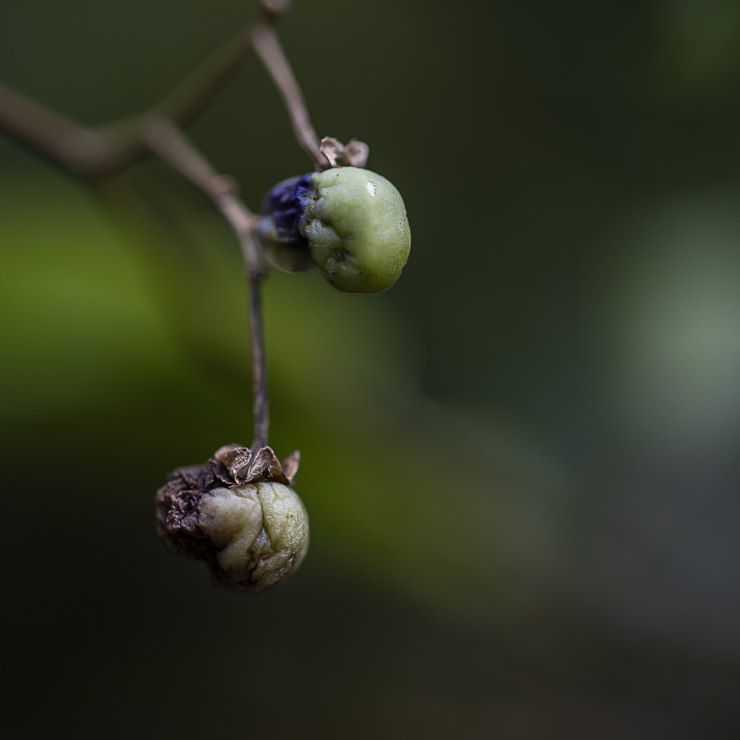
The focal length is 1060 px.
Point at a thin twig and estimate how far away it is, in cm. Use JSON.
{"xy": [241, 227], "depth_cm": 6.9}
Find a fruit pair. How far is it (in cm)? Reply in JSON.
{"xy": [338, 227], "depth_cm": 5.7}
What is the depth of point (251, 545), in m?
0.060
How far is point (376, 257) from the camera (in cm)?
5.6
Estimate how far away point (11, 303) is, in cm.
9.7
